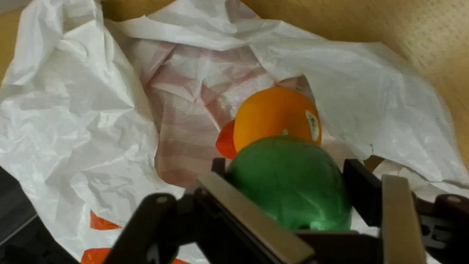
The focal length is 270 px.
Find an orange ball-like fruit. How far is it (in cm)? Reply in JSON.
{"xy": [288, 116], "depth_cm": 17.7}
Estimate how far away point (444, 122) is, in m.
0.194
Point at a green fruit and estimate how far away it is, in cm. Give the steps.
Pixel: (284, 172)
Opposite edges: (250, 144), (349, 227)
Apparent span = √((349 − 250)² + (227 − 144)²) = 129 px
Physical span ≈ 6.3 cm
Distance from the camera = focal length × physical span / apparent span = 270 × 6.3 / 129 = 13.2 cm
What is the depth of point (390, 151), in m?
0.208
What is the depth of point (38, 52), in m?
0.214
